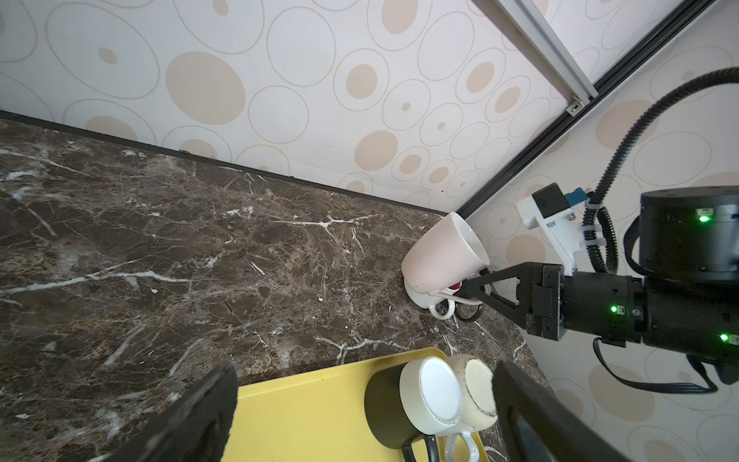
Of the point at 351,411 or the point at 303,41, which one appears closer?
the point at 351,411

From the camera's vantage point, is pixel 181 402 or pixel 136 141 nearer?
pixel 181 402

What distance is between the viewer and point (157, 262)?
0.316 m

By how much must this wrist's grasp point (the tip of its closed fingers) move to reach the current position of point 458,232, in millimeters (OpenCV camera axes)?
(115, -50, 227)

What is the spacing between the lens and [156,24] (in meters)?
0.329

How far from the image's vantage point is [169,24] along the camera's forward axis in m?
0.332

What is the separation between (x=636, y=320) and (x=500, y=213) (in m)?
0.629

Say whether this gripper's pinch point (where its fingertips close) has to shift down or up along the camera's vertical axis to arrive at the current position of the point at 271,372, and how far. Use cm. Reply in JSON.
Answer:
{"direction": "down", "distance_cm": 10.8}

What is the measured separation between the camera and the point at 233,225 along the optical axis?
0.400m

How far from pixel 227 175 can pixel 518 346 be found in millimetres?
721

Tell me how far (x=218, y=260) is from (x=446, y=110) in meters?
0.521

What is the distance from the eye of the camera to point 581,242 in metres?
0.269

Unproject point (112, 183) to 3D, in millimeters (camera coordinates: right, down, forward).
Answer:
(-335, -60, 340)

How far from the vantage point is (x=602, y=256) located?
0.273 metres

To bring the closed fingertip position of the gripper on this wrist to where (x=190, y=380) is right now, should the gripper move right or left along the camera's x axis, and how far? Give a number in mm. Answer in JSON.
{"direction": "left", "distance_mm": 183}

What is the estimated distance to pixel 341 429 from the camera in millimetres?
317

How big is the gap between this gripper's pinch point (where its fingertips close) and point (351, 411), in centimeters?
29.3

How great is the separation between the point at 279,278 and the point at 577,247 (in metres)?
0.376

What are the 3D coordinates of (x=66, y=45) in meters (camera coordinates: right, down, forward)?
(-0.367, -0.214, 0.317)

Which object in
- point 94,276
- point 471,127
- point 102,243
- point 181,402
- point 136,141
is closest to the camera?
point 181,402

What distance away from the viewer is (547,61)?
1.649ft

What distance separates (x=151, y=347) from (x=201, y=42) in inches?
14.43

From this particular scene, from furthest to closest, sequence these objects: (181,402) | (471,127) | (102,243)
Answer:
(471,127) → (102,243) → (181,402)

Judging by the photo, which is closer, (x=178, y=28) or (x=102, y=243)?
(x=102, y=243)

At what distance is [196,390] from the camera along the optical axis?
0.251 ft

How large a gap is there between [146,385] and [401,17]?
1.800 ft

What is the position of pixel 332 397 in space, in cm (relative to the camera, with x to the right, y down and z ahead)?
(-4.3, 19.8, 33.1)
